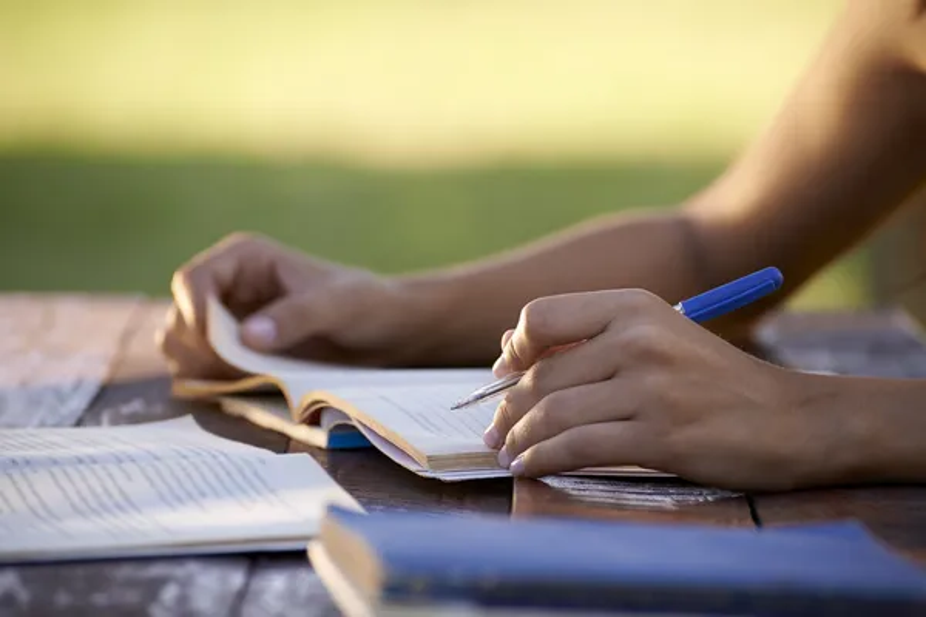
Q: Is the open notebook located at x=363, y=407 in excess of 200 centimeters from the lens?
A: no
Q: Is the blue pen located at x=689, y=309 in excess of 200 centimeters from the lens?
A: no
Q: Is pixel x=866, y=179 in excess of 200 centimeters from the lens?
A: no
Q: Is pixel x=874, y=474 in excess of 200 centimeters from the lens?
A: no
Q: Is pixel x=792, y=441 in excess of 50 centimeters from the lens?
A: yes
